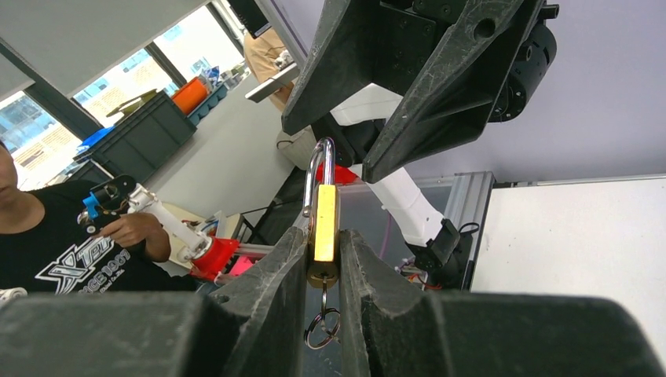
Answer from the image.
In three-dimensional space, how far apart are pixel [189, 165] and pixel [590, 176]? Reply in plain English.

I'd say 221.0 cm.

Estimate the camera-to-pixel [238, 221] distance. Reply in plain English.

Maybe 212.2 cm.

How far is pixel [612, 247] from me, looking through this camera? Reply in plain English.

Its depth is about 55.5 cm.

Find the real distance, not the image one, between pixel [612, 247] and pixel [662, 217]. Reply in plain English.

Around 8.9 cm.

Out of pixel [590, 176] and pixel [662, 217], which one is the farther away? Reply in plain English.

Pixel [590, 176].

